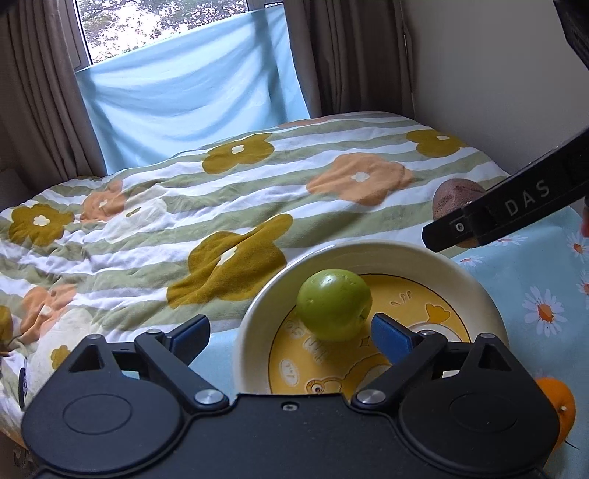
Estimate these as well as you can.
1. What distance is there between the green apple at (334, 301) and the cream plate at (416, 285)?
9.1 centimeters
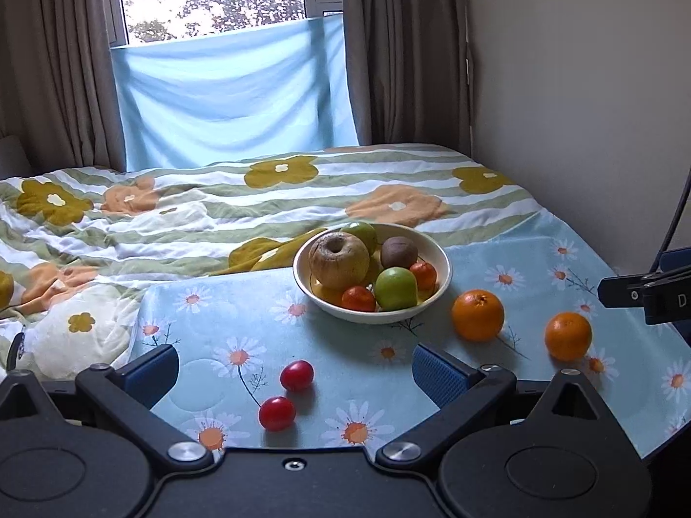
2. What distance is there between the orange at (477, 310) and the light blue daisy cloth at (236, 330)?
27.4 centimeters
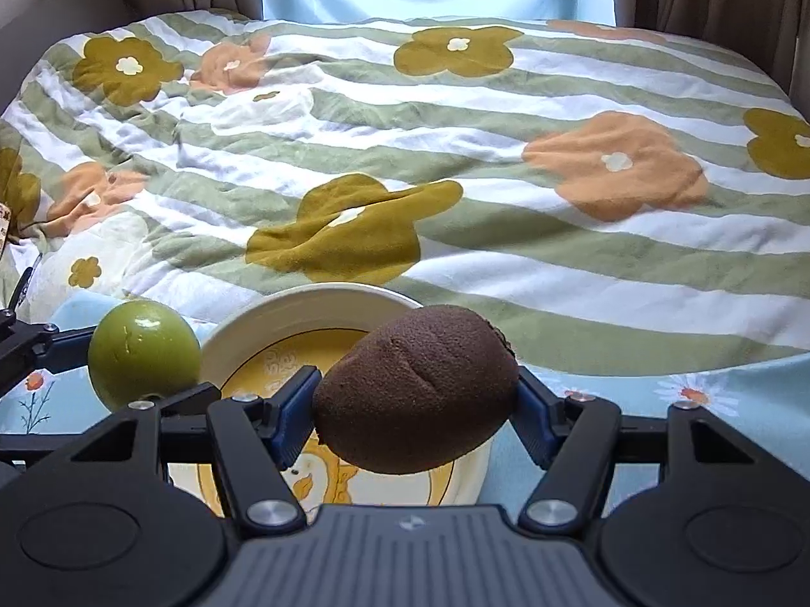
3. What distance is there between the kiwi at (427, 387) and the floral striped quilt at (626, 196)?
59.0 centimeters
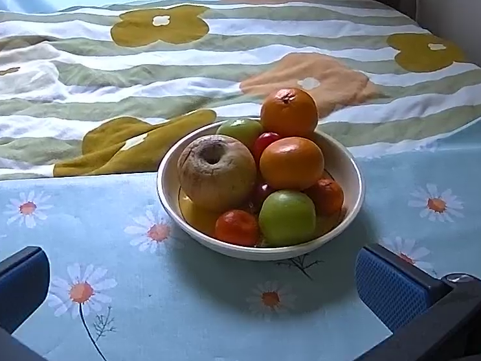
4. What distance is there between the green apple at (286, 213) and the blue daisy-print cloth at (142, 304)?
14.3 centimeters
